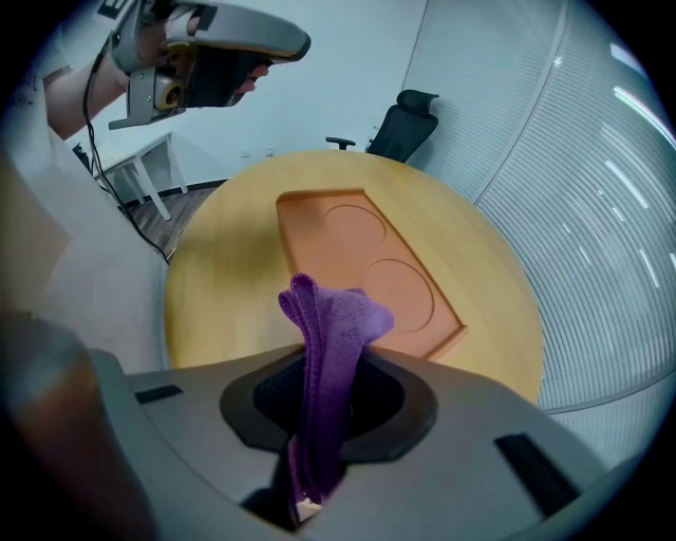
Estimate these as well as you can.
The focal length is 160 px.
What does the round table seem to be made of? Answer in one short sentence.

The round table seems to be made of light-coloured wood.

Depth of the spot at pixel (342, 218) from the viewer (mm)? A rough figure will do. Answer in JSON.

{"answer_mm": 217}

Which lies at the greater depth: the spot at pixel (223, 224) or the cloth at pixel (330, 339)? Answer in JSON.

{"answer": "spot at pixel (223, 224)"}

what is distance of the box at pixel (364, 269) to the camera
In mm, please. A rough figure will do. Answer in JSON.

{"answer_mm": 175}

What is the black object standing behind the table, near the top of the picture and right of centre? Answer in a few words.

A black office chair

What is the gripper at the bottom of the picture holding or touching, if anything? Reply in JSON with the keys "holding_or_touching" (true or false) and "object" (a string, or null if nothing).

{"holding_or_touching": true, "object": "purple cloth"}

